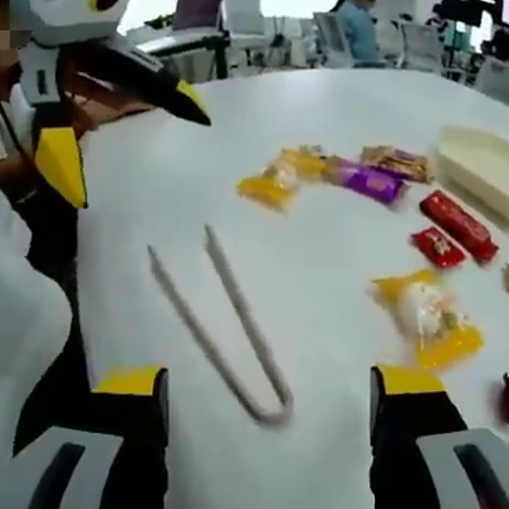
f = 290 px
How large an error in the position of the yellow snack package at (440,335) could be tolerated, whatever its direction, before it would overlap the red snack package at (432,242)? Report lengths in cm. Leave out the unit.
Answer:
1.5
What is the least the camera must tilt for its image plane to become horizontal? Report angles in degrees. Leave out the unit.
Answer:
44
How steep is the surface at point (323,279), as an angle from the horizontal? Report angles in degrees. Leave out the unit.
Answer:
0
